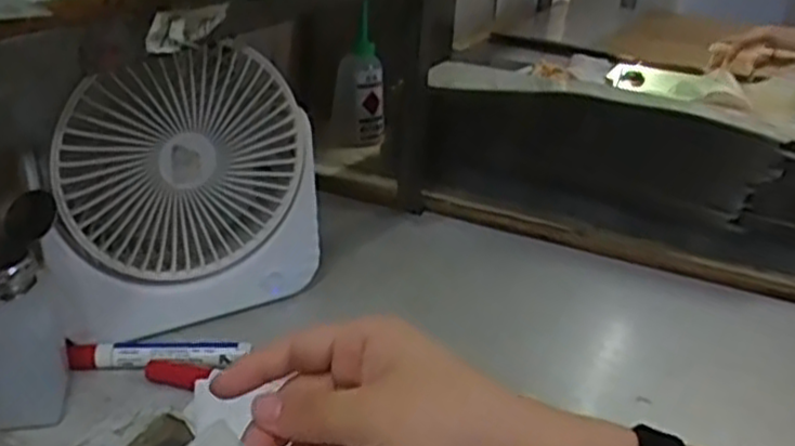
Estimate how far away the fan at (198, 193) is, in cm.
53.8
